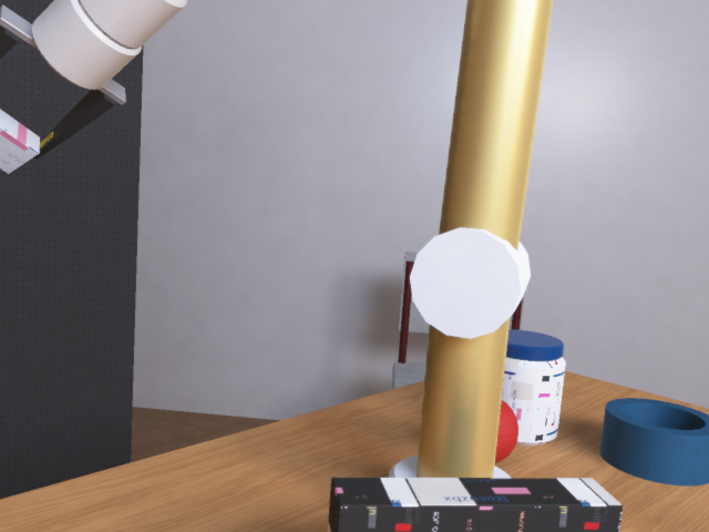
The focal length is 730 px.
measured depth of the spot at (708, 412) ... 90 centimetres.
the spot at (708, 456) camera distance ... 67 centimetres.
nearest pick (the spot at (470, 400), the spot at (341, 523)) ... The spot at (341, 523).
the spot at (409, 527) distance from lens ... 41 centimetres.
